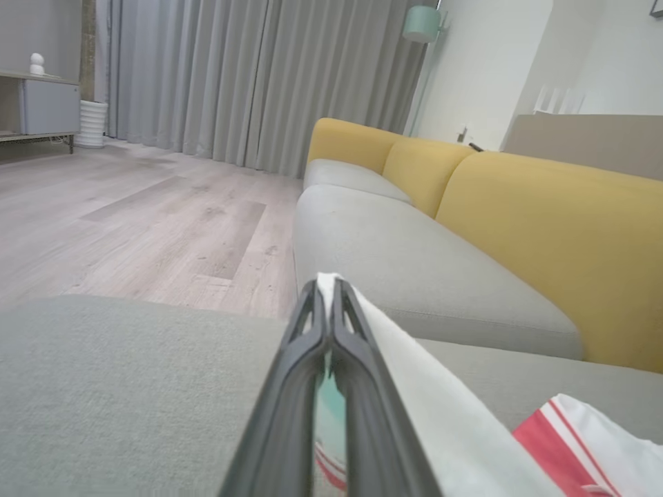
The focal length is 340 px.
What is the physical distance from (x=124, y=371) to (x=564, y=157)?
1.598 metres

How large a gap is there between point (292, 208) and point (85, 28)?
2085 mm

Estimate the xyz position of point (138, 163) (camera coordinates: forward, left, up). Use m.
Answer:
(2.563, 1.479, 0.650)

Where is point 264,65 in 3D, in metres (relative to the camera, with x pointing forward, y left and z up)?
(3.256, 0.637, 1.749)

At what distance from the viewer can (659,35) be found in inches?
51.52

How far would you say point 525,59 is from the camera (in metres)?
1.733

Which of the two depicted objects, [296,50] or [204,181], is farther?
[296,50]

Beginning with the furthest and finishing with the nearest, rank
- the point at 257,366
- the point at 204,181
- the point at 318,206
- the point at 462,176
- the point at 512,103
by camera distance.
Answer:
the point at 204,181
the point at 512,103
the point at 462,176
the point at 318,206
the point at 257,366

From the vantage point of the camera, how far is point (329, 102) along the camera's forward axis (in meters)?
3.411

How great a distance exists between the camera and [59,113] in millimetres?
2136

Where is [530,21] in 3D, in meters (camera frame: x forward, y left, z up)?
(1.752, -1.025, 1.174)

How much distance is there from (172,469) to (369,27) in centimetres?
378.2

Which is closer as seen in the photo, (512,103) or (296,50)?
(512,103)

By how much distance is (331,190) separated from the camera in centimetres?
141.4

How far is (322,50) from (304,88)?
0.378m

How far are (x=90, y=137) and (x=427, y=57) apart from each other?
3065 mm

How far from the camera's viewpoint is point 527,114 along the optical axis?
164.2 centimetres

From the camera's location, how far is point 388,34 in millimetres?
3263

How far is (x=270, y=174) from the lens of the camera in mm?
3472

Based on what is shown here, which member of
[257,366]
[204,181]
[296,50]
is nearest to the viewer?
[257,366]

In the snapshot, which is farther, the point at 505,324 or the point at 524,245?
the point at 524,245

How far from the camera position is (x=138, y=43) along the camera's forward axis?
3092 millimetres

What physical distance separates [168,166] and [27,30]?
1195mm
